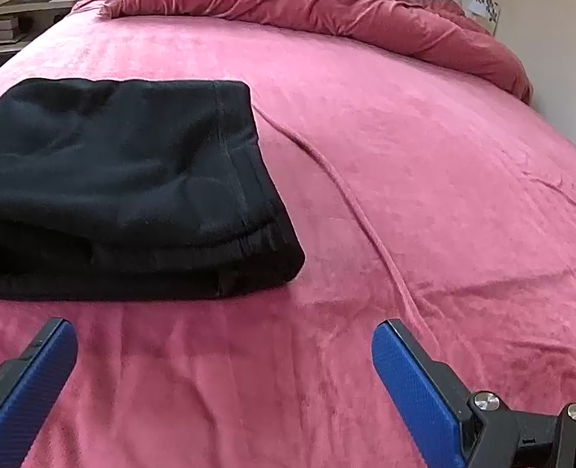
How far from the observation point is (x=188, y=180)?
26.5cm

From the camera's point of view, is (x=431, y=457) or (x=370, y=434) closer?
(x=431, y=457)

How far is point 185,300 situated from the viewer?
0.263 m

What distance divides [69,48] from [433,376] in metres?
0.826

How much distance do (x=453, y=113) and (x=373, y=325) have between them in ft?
2.075

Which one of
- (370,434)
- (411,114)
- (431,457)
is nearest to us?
(431,457)

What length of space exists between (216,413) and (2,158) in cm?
23.5

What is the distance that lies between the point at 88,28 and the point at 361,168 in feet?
2.570

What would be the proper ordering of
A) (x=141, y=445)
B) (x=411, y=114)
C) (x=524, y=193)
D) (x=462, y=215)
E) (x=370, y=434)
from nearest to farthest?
(x=141, y=445) < (x=370, y=434) < (x=462, y=215) < (x=524, y=193) < (x=411, y=114)

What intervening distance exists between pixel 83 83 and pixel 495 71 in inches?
56.28

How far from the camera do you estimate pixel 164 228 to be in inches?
8.56

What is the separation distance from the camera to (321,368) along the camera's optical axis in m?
0.250

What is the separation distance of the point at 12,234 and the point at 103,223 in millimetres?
59

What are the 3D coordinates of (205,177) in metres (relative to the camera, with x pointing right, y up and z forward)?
(-0.060, 0.041, 0.265)

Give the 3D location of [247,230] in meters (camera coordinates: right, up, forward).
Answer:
(-0.025, 0.002, 0.232)

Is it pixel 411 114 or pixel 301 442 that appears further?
pixel 411 114

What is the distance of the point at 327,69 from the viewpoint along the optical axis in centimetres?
73.8

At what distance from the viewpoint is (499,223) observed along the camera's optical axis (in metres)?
0.440

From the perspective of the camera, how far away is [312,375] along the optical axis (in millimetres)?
245

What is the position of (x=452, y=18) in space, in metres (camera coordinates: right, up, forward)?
(0.718, 0.855, 1.245)

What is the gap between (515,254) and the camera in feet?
1.315

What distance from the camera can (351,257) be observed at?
326 millimetres

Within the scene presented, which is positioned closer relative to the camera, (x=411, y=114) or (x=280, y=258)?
(x=280, y=258)
